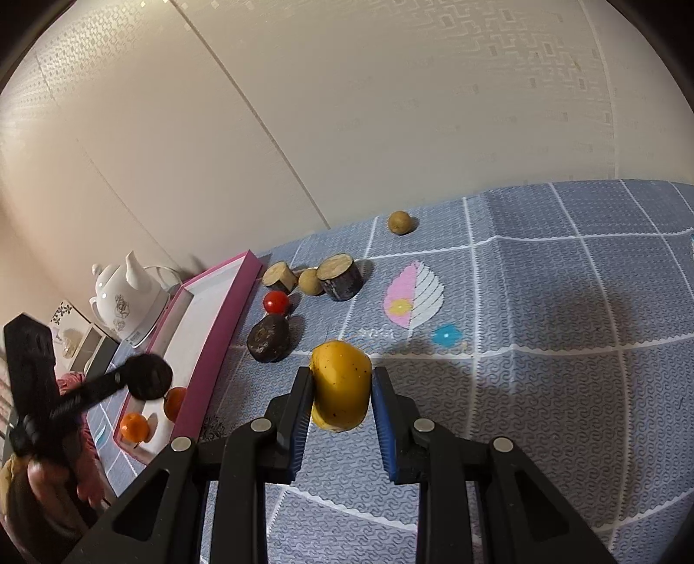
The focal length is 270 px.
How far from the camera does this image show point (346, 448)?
0.492 ft

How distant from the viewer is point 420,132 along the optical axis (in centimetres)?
22.3

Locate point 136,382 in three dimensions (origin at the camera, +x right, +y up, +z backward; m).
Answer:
(-0.181, -0.070, -0.177)

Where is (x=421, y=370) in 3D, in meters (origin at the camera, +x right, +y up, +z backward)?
(0.051, -0.044, -0.162)

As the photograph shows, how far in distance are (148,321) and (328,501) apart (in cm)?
48.3

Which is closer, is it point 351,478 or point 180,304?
point 351,478

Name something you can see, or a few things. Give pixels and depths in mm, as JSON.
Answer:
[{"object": "yellow fruit", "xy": [342, 384], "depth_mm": 108}, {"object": "blue cloth", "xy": [542, 391], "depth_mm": 112}, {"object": "red fruit", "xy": [276, 303], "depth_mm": 256}, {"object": "dark round fruit", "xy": [269, 339], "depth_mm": 218}, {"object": "white kettle", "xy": [126, 300], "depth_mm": 385}]

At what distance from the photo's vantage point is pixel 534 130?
0.567ft

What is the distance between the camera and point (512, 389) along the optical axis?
0.404 feet

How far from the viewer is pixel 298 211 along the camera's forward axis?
1.138 feet

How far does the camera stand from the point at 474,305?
0.565 feet

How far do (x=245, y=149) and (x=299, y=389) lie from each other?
1.021 feet

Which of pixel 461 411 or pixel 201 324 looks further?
pixel 201 324

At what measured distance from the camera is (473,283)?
0.185 m

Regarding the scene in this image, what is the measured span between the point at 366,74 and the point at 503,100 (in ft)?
0.441

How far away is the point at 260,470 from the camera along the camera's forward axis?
6.1 cm

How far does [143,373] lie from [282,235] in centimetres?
27.4

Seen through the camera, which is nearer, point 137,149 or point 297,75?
point 297,75
